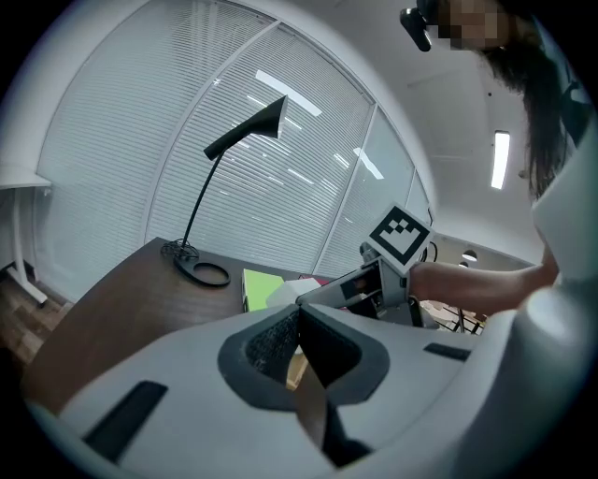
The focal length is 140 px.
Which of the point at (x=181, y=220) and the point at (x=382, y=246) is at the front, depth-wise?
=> the point at (x=382, y=246)
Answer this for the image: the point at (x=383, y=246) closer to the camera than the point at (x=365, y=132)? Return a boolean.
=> true
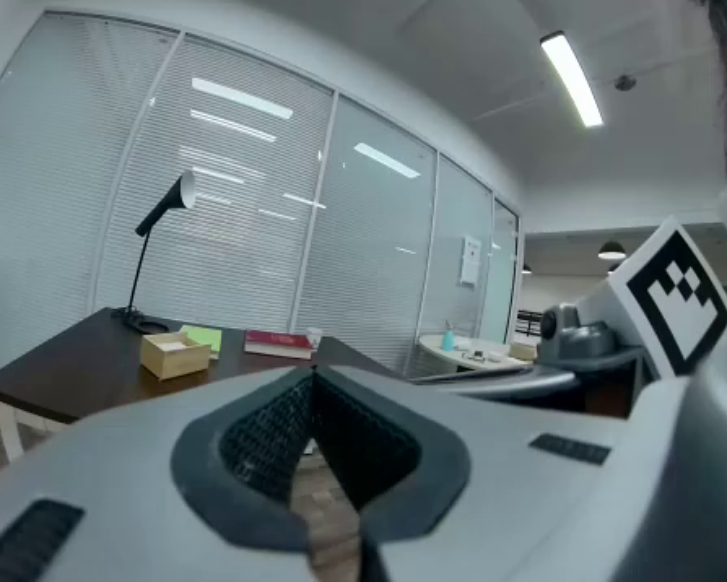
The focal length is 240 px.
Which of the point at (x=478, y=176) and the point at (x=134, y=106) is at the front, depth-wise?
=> the point at (x=134, y=106)
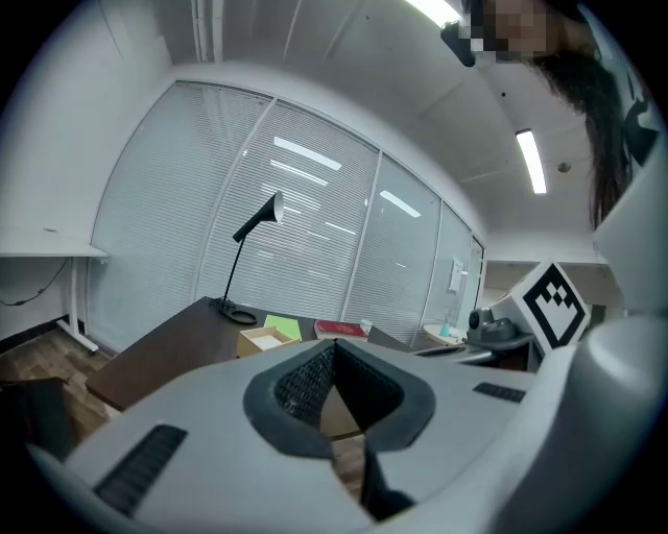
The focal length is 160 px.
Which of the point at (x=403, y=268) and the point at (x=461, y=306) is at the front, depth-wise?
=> the point at (x=403, y=268)
